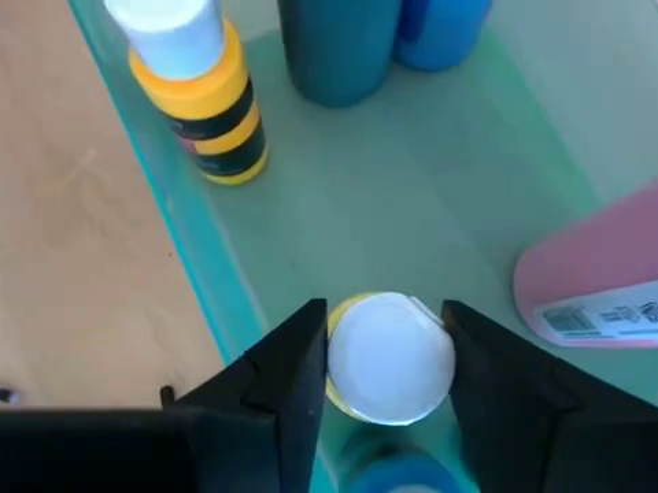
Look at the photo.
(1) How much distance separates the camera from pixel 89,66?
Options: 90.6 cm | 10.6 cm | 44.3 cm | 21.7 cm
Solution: 21.7 cm
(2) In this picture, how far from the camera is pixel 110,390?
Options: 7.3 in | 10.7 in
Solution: 7.3 in
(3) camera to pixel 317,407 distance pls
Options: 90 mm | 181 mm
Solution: 90 mm
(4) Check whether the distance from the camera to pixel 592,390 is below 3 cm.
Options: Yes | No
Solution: No
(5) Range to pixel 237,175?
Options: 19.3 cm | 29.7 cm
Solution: 19.3 cm
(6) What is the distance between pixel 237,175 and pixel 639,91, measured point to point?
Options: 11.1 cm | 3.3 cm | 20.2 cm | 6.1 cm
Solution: 20.2 cm
